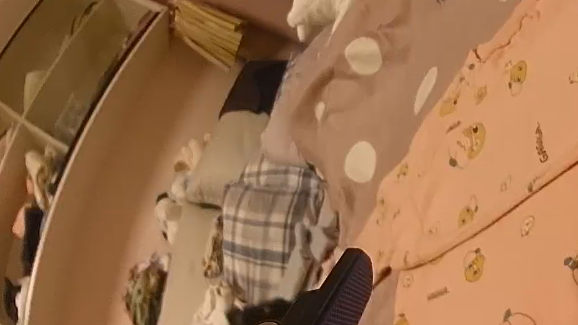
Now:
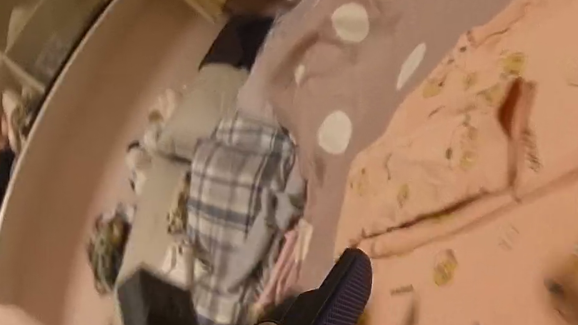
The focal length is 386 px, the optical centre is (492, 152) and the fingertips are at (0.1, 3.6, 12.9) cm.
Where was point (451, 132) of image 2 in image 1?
[468, 143]
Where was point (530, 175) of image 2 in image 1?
[541, 168]
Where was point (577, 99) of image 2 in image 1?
[575, 94]
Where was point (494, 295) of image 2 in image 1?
[520, 281]
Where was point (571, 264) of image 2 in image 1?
out of view
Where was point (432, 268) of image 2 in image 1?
[463, 268]
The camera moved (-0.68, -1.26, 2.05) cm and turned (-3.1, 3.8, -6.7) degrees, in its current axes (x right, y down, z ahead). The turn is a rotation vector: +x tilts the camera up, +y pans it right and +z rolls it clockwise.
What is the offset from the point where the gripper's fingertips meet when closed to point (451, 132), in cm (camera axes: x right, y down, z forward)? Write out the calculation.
Match in image 1: (468, 143)
Lens distortion: small
Corrected for the turn = (468, 143) rotated by (3.1, -3.8, 6.7) degrees = (445, 118)
Parallax in y = 118 − 132 = -14 px
Pixels from centre = 118 − 152 = -34 px
Depth = (focal length × move down − pixels from centre × move ahead) ÷ parallax = (386 × (-1.26) − (-34) × 2.05) ÷ (-14) = (-486.36 − (-69.7)) ÷ (-14) = -416.66 ÷ (-14) = 29.8 cm
Right of the camera = (x − centre x) × depth ÷ focal length = (451 − 492) × 29.8 ÷ 386 = -3.2 cm
Down from the camera = (y − centre y) × depth ÷ focal length = (132 − 152) × 29.8 ÷ 386 = -1.5 cm
From the fingertips = (right, down, depth) − fingertips = (-3.2, -1.5, 29.8) − (0.1, 3.6, 12.9) = (-3.3, -5.1, 16.9) cm
Between the fingers? no
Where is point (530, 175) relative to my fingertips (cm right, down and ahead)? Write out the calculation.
Match in image 1: (541, 168)
Lens distortion: small
Corrected for the turn = (541, 168) rotated by (3.1, -3.8, 6.7) degrees = (514, 151)
Parallax in y = 151 − 175 = -24 px
Pixels from centre = 151 − 152 = -1 px
Depth = (focal length × move down − pixels from centre × move ahead) ÷ parallax = (386 × (-1.26) − (-1) × 2.05) ÷ (-24) = (-486.36 − (-2.05)) ÷ (-24) = -484.31 ÷ (-24) = 20.2 cm
Right of the camera = (x − centre x) × depth ÷ focal length = (530 − 492) × 20.2 ÷ 386 = 2.0 cm
Down from the camera = (y − centre y) × depth ÷ focal length = (175 − 152) × 20.2 ÷ 386 = 1.2 cm
From the fingertips = (right, down, depth) − fingertips = (2.0, 1.2, 20.2) − (0.1, 3.6, 12.9) = (1.9, -2.4, 7.3) cm
Between the fingers? no
